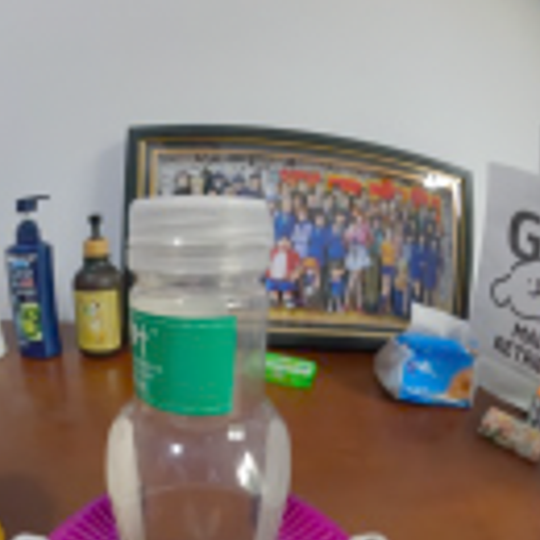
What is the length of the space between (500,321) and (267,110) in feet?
1.648

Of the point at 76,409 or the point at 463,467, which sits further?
the point at 76,409

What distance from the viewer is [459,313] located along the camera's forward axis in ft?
2.007

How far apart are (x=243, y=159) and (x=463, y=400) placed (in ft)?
1.552

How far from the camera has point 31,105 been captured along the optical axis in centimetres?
51.8

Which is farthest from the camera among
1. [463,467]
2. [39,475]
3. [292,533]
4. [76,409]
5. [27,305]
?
[27,305]

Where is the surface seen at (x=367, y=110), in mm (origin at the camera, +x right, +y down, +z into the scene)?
(192, -305, 614)

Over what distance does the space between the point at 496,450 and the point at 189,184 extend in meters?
0.560

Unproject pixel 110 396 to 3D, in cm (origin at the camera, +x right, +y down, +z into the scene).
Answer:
(-18.1, 14.1, 36.7)

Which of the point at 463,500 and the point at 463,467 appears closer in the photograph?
the point at 463,500

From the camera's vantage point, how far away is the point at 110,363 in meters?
0.452

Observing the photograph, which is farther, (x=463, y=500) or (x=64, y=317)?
(x=64, y=317)

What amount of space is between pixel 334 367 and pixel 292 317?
105 millimetres

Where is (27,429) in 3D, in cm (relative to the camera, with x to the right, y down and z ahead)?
(-24.3, 15.3, 27.9)

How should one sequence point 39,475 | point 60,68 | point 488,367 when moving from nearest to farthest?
point 39,475, point 488,367, point 60,68

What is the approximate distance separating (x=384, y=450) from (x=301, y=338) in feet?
0.843

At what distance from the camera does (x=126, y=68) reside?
0.539m

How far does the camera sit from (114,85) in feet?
1.775

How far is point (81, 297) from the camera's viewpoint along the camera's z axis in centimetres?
44.1

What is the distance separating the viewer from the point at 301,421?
1.200 feet

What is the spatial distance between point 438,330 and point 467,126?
497 millimetres

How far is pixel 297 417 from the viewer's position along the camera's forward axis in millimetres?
373

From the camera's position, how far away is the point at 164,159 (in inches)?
21.11
